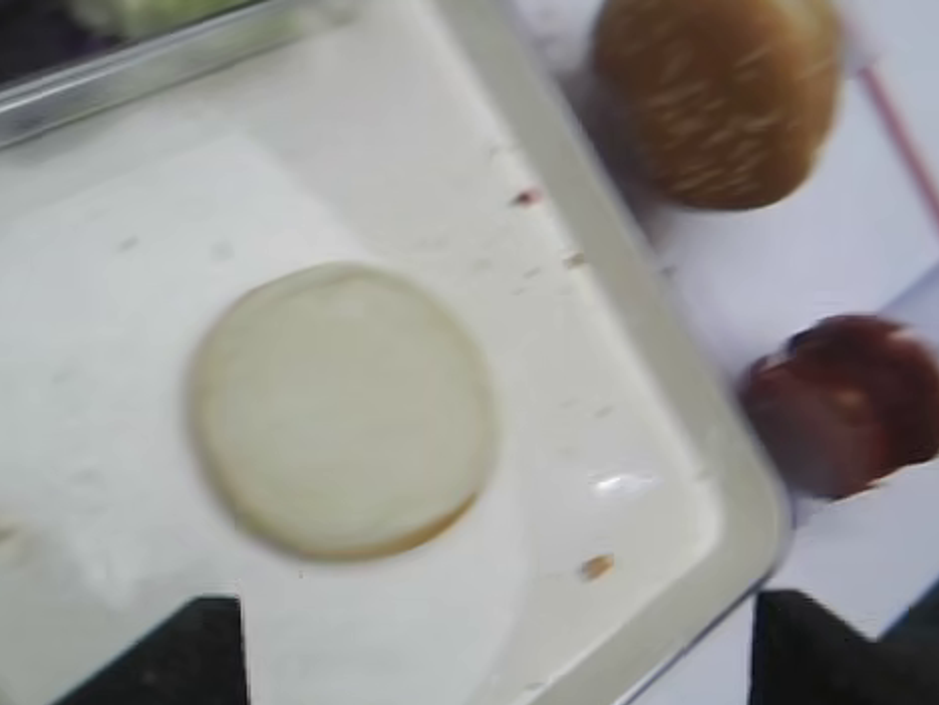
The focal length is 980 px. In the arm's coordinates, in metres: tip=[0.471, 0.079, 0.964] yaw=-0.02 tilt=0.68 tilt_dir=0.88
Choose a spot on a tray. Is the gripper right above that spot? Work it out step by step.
Tray: at (39, 286)
Going straight down, the gripper lands at: (205, 617)
Offset right in the picture ≈ -0.047 m
Offset up in the picture ≈ 0.091 m
Picture right, in the arm's axes = (cos(yaw), sin(yaw)) = (cos(-0.02), sin(-0.02)) = (1.000, -0.020)
Picture up, in the arm's axes = (-sin(yaw), cos(yaw)) = (0.020, 1.000)
Move = offset right × picture right + offset up × picture up = -0.047 × (1.000, -0.020) + 0.091 × (0.020, 1.000) = (-0.045, 0.092) m
New position = tip + move = (0.471, 0.079) + (-0.045, 0.092) = (0.426, 0.171) m
Distance to move = √((-0.045)² + 0.092²) = 0.102 m
Lined up (within 0.02 m)? 0.102 ≥ 0.02, so no
